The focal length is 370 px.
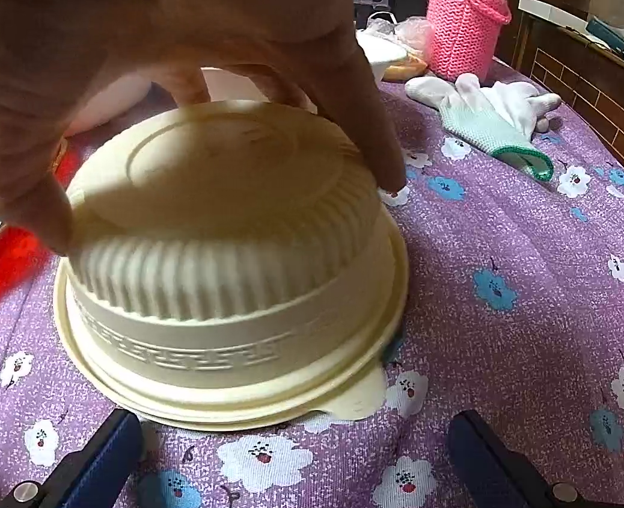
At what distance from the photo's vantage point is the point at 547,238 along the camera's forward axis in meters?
0.171

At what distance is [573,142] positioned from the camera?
24.3cm

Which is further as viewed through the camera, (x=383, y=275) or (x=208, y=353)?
(x=383, y=275)

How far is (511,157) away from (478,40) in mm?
170

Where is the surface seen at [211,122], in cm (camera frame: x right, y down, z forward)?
(-3.3, -4.5, 11.7)

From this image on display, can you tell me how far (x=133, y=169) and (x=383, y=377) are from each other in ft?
0.339

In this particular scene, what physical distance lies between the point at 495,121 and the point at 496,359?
0.182 metres

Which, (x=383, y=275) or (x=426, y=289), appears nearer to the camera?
(x=383, y=275)

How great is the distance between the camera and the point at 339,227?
91mm

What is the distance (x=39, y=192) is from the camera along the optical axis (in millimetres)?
76

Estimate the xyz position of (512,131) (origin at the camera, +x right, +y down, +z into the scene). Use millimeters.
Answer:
(139, -90, 222)

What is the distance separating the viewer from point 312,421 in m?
0.106

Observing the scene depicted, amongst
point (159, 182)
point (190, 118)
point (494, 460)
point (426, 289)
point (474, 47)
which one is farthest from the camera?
point (474, 47)

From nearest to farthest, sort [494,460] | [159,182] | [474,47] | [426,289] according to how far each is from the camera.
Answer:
[494,460]
[159,182]
[426,289]
[474,47]

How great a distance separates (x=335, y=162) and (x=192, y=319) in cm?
5.7

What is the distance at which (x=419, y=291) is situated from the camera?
14.2 centimetres

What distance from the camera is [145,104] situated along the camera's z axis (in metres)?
0.246

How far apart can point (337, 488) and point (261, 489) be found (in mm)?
22

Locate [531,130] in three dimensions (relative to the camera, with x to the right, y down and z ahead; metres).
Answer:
(0.158, -0.094, 0.225)

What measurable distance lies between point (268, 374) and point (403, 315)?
2.37 inches

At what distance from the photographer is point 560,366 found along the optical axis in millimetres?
120

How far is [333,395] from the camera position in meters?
0.108

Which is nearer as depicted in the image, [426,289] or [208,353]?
[208,353]
